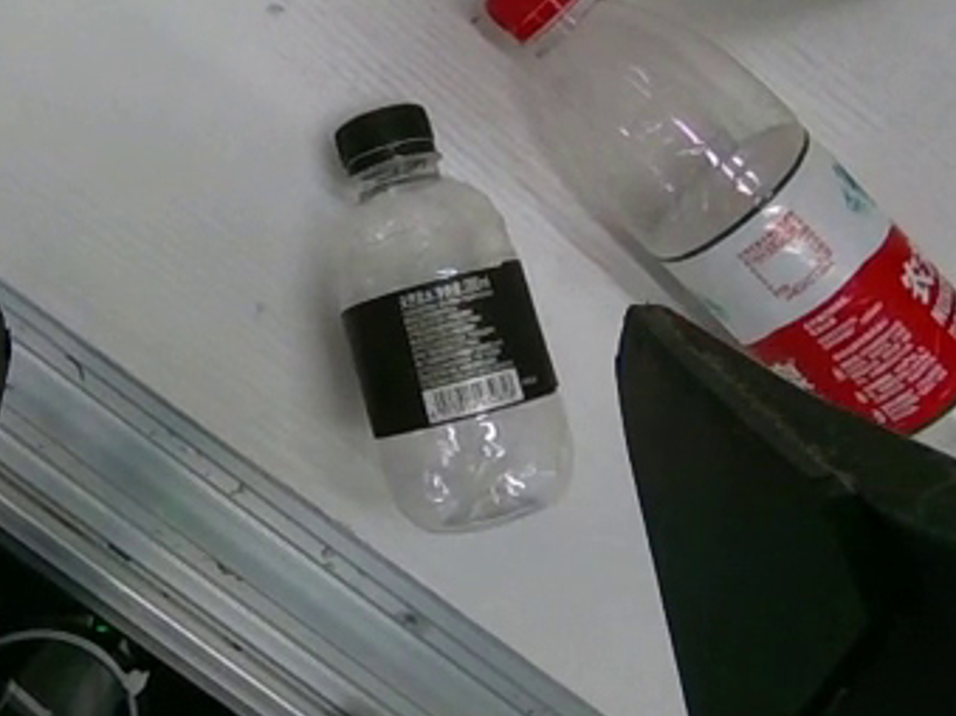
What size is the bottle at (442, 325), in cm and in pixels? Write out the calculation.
True span ≈ 13.3 cm
Edges: (383, 111), (497, 521)
Span in the image = √((497 − 383)² + (521 − 111)²) = 426 px
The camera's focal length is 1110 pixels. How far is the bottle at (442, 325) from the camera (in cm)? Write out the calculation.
Distance = focal length × true span / span in the image = 1110 × 13.3 / 426 = 34.7 cm
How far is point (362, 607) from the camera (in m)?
0.403
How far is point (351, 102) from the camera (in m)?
0.387
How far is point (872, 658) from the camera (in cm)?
7.8
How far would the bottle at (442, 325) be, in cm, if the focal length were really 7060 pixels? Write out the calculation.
Distance = focal length × true span / span in the image = 7060 × 13.3 / 426 = 220.4 cm
